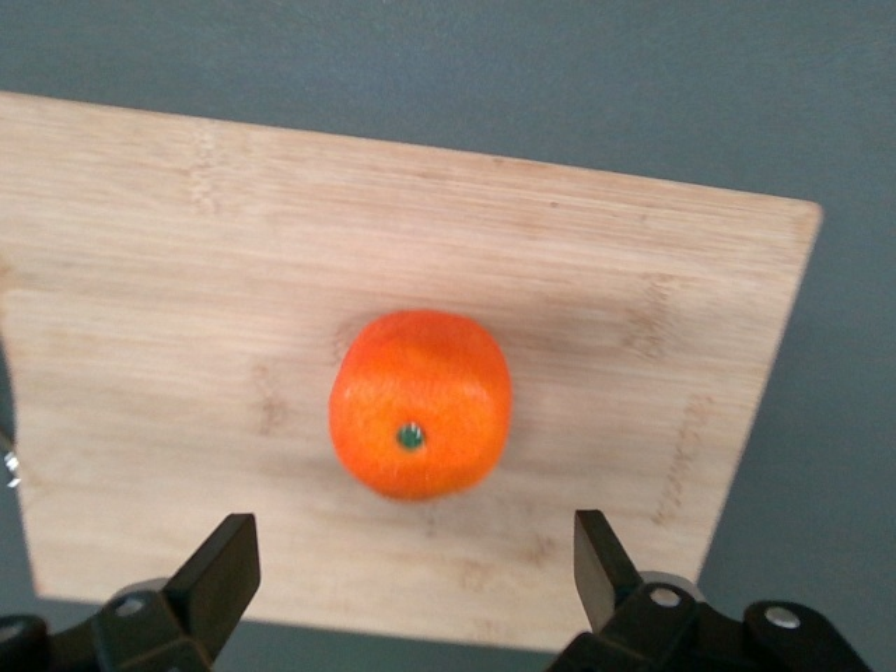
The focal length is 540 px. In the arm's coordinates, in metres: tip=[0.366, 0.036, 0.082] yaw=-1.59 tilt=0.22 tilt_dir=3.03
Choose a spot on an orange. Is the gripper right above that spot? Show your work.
Orange: at (420, 403)
Going straight down, the gripper lands at: (424, 496)
Offset right in the image ~ 0.000 m
Offset up in the image ~ 0.036 m
Image right, in the arm's axes = (cos(yaw), sin(yaw)) = (cos(-1.59), sin(-1.59)) = (-0.019, -1.000)
Image up, in the arm's axes = (-sin(yaw), cos(yaw)) = (1.000, -0.019)
Move = offset right * image right + offset up * image up = 0.000 * (-0.019, -1.000) + 0.036 * (1.000, -0.019) = (0.036, -0.001) m
Goal = tip + move = (0.366, 0.036) + (0.036, -0.001) = (0.402, 0.035) m
Length of the move = sqrt(0.036**2 + (-0.001)**2) = 0.036 m
Lined up (within 0.02 m)? 0.036 >= 0.02, so no
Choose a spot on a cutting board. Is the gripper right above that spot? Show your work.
Cutting board: at (588, 280)
Going straight down, the gripper lands at: (424, 496)
Offset right in the image ~ 0.065 m
Offset up in the image ~ 0.065 m
Image right, in the arm's axes = (cos(yaw), sin(yaw)) = (cos(-1.59), sin(-1.59)) = (-0.019, -1.000)
Image up, in the arm's axes = (-sin(yaw), cos(yaw)) = (1.000, -0.019)
Move = offset right * image right + offset up * image up = 0.065 * (-0.019, -1.000) + 0.065 * (1.000, -0.019) = (0.064, -0.066) m
Goal = tip + move = (0.366, 0.036) + (0.064, -0.066) = (0.430, -0.030) m
Length of the move = sqrt(0.064**2 + (-0.066)**2) = 0.092 m
Lined up (within 0.02 m)? 0.092 >= 0.02, so no
